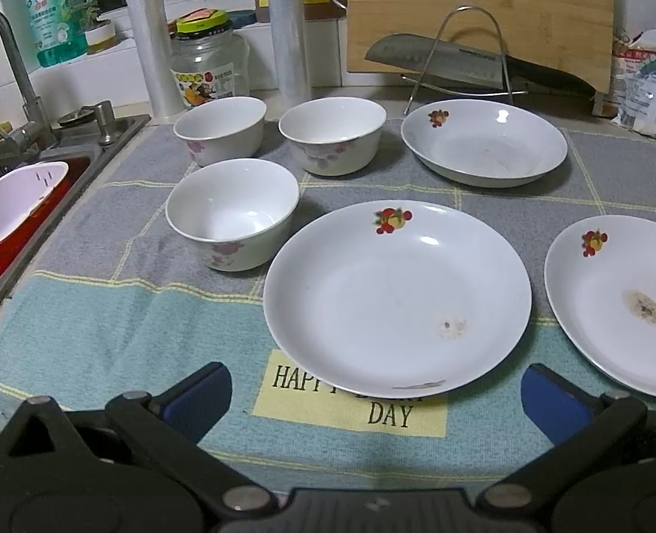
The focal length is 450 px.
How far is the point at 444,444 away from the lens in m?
0.246

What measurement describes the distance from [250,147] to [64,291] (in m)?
0.252

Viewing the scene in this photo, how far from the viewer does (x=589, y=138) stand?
19.08 inches

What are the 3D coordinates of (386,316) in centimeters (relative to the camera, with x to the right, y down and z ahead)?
(4.1, 3.6, 31.5)

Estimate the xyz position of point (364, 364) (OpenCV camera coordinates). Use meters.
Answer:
(0.023, 0.064, 0.287)

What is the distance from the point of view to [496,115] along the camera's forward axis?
493mm

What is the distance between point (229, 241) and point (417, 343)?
15.3 centimetres

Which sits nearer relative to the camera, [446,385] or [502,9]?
[446,385]

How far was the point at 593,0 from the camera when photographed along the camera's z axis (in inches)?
16.84

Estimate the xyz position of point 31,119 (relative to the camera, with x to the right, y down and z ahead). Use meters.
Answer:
(-0.515, -0.243, 0.614)

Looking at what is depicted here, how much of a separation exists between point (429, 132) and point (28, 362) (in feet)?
1.560

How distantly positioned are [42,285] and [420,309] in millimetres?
365

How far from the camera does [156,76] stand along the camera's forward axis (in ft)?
1.956

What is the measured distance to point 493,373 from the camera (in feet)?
0.896

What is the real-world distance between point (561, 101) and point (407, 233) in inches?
16.09

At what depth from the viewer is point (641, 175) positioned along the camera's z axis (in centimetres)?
41.8

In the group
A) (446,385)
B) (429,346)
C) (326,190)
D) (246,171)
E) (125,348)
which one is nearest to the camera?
(446,385)

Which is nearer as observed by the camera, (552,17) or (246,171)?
(246,171)

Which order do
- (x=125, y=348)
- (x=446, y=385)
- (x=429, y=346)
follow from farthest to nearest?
(x=125, y=348) > (x=429, y=346) > (x=446, y=385)

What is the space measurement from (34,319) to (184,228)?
0.177m

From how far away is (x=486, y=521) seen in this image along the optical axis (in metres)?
0.052

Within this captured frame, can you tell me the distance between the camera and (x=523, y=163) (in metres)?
0.442

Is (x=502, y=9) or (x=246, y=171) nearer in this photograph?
(x=246, y=171)
